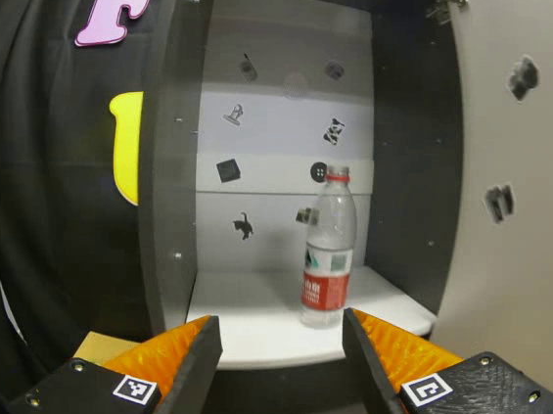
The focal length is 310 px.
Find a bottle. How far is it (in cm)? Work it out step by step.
Position in the image: (333, 213)
Opposite edges: (306, 244), (353, 248)
Size in the image = sqrt((353 - 306)**2 + (248 - 244)**2) = 47 px
Real size ~ 5.3 cm
Distance = focal length * real size / size in the image = 310 * 5.3 / 47 = 35.0 cm
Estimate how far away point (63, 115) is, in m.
0.655
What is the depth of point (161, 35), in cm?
25.2
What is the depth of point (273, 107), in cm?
55.9
